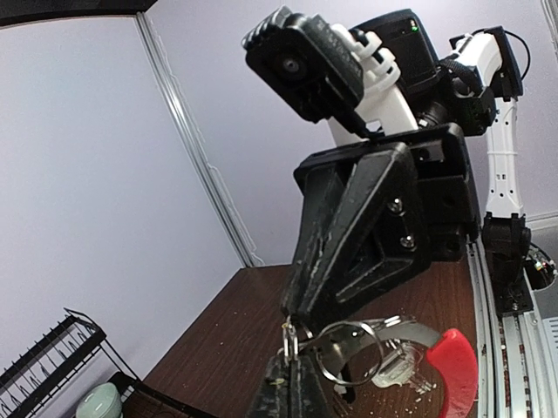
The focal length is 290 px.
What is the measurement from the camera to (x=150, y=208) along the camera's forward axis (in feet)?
2.412

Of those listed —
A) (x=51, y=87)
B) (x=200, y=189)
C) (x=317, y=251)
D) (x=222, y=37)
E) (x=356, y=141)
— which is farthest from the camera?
(x=200, y=189)

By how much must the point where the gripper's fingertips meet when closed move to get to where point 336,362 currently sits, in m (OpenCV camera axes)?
(0.016, -0.001, 0.001)

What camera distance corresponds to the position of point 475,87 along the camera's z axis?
19.1 cm

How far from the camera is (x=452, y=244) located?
132mm

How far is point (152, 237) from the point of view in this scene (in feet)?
2.372

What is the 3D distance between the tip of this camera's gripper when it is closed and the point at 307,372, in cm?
1.7

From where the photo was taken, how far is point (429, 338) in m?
0.093

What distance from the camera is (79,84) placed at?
1.885 ft

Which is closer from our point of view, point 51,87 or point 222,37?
point 51,87

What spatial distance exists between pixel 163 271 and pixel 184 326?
6.66 inches

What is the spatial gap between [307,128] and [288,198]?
21.7 cm

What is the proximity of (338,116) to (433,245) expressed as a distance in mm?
81

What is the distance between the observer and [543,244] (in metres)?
0.469

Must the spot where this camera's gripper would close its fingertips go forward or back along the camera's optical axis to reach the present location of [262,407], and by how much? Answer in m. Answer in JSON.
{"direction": "back", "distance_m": 0.032}

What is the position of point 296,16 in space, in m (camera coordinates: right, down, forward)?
(0.004, -0.078, 0.096)

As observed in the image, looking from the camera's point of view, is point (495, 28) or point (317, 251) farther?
point (495, 28)

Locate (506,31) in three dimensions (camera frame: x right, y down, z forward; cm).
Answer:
(43.8, -37.3, 39.2)

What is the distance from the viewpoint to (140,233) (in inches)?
27.41

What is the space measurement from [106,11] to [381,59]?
3.187 m

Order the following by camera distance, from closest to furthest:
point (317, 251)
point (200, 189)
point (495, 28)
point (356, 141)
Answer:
point (317, 251)
point (356, 141)
point (495, 28)
point (200, 189)

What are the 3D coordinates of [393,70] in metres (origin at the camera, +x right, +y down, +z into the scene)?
(0.051, -0.071, 0.123)

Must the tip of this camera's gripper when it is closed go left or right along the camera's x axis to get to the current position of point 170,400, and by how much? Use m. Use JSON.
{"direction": "left", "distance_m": 0.212}

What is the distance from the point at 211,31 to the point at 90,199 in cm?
54.7

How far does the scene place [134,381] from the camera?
0.513 m

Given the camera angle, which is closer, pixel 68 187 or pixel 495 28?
pixel 495 28

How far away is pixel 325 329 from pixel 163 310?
0.728m
